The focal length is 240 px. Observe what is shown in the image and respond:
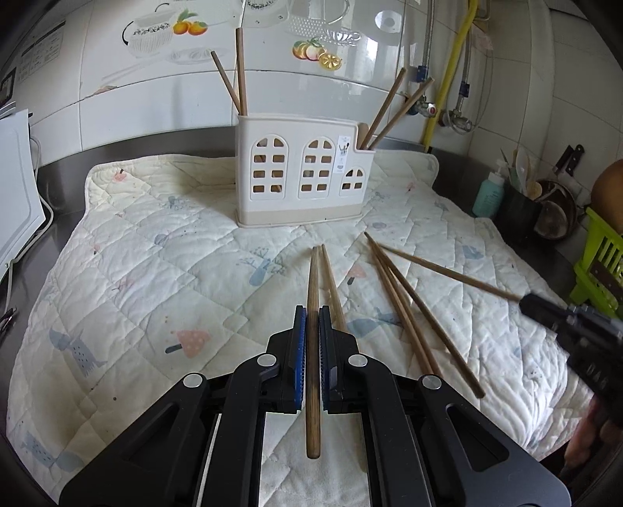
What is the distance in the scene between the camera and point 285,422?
126 millimetres

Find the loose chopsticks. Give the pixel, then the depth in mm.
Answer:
(405, 312), 210 mm

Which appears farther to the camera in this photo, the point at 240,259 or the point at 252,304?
the point at 240,259

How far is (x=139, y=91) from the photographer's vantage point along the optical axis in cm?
27.0

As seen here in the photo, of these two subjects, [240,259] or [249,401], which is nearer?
[249,401]

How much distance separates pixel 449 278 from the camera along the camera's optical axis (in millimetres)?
268

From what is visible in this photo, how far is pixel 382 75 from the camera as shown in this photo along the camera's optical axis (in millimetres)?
396

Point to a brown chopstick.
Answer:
(312,296)

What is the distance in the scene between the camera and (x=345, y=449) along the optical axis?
0.372 feet

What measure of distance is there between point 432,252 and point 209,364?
30.7 cm

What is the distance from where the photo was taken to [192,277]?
0.220 m

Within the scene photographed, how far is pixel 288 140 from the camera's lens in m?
0.258

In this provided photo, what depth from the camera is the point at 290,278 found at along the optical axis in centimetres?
24.0

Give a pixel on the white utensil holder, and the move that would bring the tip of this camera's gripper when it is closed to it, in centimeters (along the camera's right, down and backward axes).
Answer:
(303, 176), offset (-1.3, -13.1, -16.3)

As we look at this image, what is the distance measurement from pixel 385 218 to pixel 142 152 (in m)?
0.449

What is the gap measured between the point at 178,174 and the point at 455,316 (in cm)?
46.6

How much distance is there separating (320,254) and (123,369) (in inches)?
9.29

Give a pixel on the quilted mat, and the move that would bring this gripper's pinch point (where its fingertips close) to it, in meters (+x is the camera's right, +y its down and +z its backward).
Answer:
(136, 281), offset (-0.186, -0.004, -0.068)

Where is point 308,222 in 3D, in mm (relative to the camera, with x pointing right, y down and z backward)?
(-8, -42, -335)

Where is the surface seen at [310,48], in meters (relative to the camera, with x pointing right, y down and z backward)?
(-0.008, -0.382, -0.329)

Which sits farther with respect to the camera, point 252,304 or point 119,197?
point 119,197
